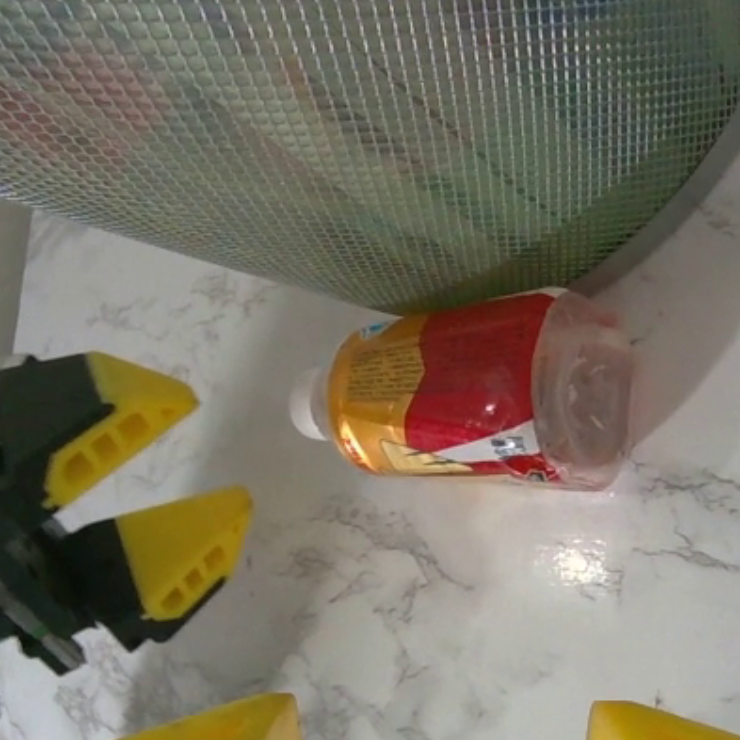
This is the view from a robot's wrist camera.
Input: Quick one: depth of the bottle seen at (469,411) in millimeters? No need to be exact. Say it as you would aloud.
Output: Two hundred sixteen millimetres.
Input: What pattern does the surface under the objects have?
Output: Grey marble veining on white
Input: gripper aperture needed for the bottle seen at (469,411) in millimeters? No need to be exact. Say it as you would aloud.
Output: Fifty-two millimetres.
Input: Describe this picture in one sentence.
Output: A plastic bottle with a red and orange label lies on a white marbled surface beside a mesh container, with black and yellow gripper fingers in view.
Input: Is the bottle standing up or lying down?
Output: Lying on its side
